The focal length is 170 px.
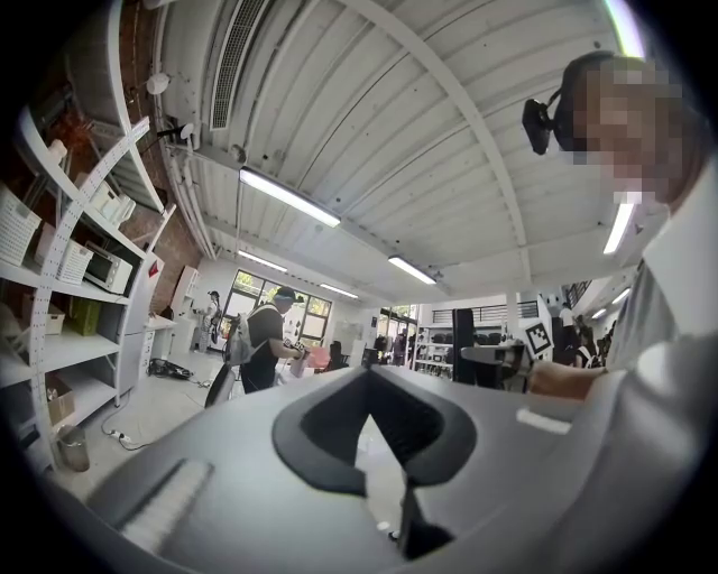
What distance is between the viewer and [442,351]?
3495mm

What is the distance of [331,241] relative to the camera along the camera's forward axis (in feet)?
10.034

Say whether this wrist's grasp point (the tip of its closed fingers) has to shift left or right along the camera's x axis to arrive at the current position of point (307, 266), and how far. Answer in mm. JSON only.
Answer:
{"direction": "left", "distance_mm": 1322}

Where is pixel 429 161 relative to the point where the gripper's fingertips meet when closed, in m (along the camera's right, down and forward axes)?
(0.636, -1.258, 1.253)

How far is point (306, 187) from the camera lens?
191.7 centimetres

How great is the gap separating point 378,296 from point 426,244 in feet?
8.229

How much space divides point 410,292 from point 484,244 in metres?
2.687

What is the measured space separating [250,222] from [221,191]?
84.0 centimetres

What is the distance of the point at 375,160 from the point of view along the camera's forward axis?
1469mm

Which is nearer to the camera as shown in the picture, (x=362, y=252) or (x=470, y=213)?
(x=470, y=213)

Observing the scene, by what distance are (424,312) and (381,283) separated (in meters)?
1.973

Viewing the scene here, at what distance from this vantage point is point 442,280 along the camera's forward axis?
376.2cm

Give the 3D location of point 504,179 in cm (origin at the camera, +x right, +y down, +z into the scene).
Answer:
(125.7, -94.3, 108.8)

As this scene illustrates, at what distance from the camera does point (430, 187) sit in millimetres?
1641

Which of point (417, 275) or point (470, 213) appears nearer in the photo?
point (470, 213)

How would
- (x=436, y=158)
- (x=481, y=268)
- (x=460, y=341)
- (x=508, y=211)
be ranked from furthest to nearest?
(x=481, y=268), (x=508, y=211), (x=436, y=158), (x=460, y=341)

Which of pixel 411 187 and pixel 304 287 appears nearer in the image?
pixel 411 187

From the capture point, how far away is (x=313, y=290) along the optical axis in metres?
5.283

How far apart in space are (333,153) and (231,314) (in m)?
5.137

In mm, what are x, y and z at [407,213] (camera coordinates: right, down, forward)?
(593, -953, 2087)

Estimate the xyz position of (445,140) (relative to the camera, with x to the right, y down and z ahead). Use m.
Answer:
(0.729, -1.275, 1.118)

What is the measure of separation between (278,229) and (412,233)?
2.400m

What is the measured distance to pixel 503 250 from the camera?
226.8 cm

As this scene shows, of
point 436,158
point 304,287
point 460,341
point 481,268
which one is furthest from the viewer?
point 304,287

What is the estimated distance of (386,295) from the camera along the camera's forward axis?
503.9 centimetres

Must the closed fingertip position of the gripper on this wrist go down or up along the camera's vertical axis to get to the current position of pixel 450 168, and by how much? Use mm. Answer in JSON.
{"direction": "up", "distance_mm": 1217}

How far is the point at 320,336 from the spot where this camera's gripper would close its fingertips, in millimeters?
5576
